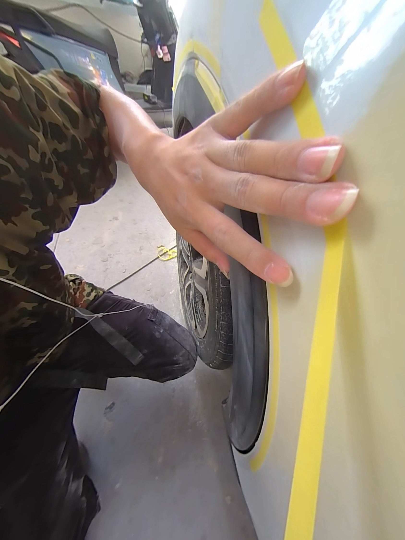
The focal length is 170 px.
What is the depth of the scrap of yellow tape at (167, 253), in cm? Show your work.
Edges: (157, 253), (177, 253)
True size ≈ 12.0 cm
Size in the image = 177 − 157 = 20 px
Depth = focal length × true size / size in the image = 170 × 12.0 / 20 = 102.0 cm
